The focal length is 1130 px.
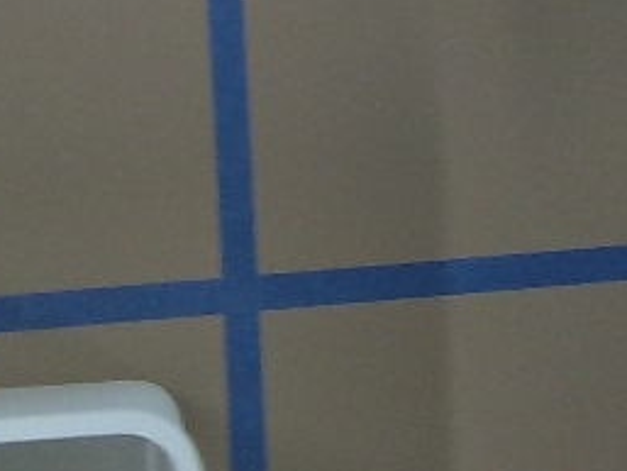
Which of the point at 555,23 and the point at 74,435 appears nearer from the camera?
the point at 74,435

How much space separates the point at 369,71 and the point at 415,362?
0.082 meters

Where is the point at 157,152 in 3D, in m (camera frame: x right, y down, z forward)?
(-0.043, -0.023, 0.312)

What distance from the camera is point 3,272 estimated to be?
0.310 metres

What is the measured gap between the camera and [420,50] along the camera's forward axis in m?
0.317

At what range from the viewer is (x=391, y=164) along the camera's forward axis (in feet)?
1.042

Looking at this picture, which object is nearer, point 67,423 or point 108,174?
point 67,423

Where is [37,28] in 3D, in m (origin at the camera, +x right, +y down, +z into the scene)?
(-0.076, -0.057, 0.309)

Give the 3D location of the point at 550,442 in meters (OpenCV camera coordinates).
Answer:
(0.066, 0.058, 0.323)

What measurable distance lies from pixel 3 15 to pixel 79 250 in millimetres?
68

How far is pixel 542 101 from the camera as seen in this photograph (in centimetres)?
32.0

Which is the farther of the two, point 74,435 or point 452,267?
point 452,267

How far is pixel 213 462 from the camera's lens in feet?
1.035

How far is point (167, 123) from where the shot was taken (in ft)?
1.024

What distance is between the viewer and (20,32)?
30.9 cm

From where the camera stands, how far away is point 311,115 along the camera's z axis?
315mm

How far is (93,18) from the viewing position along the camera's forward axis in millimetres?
310

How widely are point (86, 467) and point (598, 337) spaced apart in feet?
0.479

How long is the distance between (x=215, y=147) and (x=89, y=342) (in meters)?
0.063

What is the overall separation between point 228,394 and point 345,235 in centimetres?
5.4

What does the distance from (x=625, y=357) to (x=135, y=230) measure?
14.2cm
